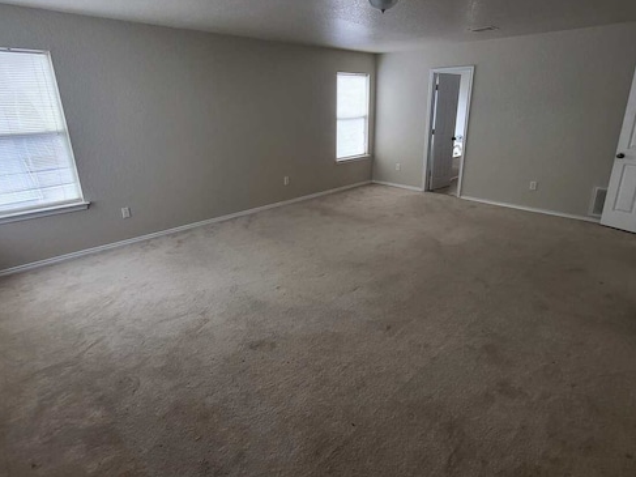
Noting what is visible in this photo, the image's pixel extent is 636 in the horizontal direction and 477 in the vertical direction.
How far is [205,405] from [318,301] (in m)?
1.15

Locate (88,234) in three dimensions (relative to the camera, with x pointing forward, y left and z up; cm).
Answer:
(379, 239, 6)

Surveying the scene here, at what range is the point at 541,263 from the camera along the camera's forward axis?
3342 mm

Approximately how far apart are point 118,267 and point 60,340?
3.71 ft

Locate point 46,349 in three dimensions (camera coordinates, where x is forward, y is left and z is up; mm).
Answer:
(2403, 1747, -707)

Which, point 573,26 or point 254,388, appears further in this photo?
point 573,26

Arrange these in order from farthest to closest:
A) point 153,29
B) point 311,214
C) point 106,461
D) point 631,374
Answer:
1. point 311,214
2. point 153,29
3. point 631,374
4. point 106,461

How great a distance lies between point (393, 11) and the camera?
9.96ft

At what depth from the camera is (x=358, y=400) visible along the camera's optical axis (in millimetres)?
1913

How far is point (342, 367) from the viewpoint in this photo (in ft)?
7.04

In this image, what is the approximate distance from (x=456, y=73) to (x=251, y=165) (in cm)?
361

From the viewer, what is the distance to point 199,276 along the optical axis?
130 inches

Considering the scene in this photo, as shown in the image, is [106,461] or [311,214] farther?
[311,214]

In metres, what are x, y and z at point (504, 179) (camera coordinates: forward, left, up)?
(5.04, -2.78, 0.88)

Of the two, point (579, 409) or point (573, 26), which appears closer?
point (579, 409)

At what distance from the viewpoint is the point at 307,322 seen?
8.49 feet

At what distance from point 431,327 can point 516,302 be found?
0.81 m

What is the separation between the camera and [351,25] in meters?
3.61

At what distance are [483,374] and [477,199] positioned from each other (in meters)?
3.98

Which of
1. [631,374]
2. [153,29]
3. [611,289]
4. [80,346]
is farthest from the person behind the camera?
[153,29]

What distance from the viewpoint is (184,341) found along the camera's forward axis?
2.43m

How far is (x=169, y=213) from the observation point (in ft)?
14.2

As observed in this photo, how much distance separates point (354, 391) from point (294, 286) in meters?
1.24
